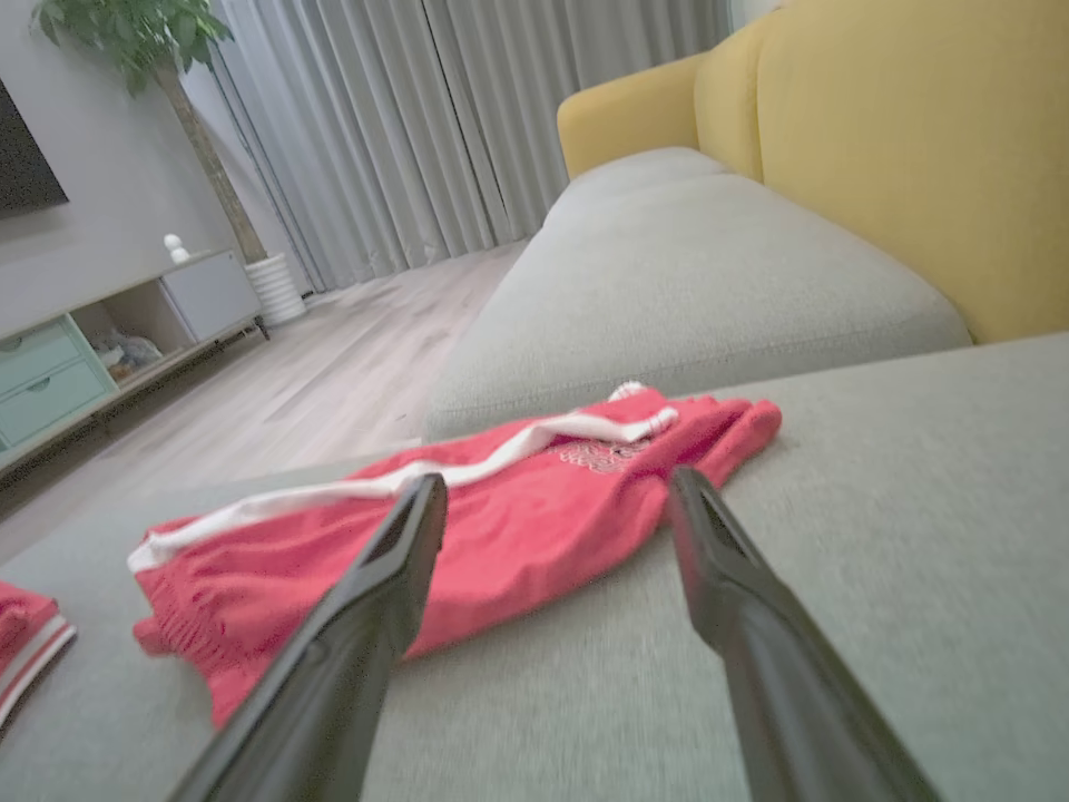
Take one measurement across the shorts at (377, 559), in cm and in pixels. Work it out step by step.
True size ~ 31.9 cm
Opposite edges: (138, 643), (780, 419)
Apparent size = sqrt((780 - 138)**2 + (643 - 419)**2) = 680 px
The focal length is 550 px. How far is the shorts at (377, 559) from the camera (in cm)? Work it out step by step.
Depth = focal length * true size / apparent size = 550 * 31.9 / 680 = 25.8 cm
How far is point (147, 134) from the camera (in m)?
2.71
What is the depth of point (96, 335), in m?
2.27
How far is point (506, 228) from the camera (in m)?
3.51
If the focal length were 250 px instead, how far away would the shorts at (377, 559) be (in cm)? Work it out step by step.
Depth = focal length * true size / apparent size = 250 * 31.9 / 680 = 11.7 cm
